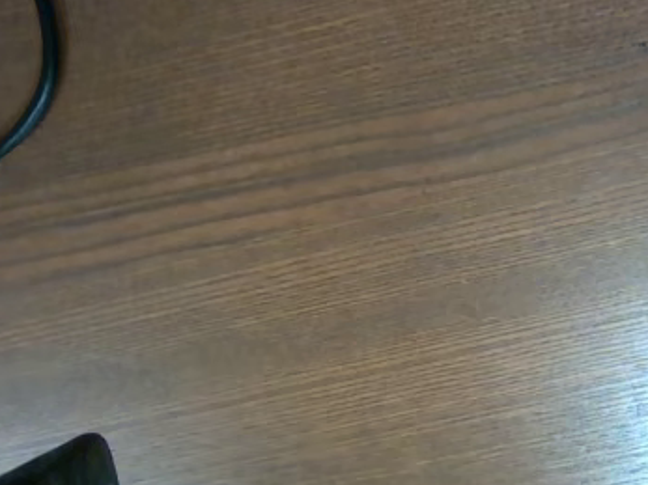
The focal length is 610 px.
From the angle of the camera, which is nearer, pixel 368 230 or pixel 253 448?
pixel 368 230

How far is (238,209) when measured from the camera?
25.7 cm

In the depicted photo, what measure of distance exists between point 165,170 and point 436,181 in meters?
0.110

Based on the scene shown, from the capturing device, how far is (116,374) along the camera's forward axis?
275mm

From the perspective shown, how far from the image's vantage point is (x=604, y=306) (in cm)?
24.3

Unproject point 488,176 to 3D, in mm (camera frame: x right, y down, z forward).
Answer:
(67, -27, 241)

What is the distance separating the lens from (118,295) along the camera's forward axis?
0.269 meters

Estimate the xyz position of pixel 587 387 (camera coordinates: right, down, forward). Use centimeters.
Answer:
(11.4, 6.3, 24.9)

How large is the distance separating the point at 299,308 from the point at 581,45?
0.513 feet

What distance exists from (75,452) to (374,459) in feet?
0.646

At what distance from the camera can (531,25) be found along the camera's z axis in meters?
0.230

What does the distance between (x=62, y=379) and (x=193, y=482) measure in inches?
2.85

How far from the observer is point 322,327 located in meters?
0.260

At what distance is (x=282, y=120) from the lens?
0.816 ft

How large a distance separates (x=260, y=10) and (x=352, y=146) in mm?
63

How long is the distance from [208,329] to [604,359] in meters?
0.170

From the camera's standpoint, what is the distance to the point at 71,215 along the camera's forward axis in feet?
0.873

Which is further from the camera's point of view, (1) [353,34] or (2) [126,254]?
(2) [126,254]

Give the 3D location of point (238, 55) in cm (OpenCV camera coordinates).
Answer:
(-3.3, -7.4, 24.7)

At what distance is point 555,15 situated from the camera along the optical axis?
0.228 meters

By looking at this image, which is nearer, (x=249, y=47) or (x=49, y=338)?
(x=249, y=47)
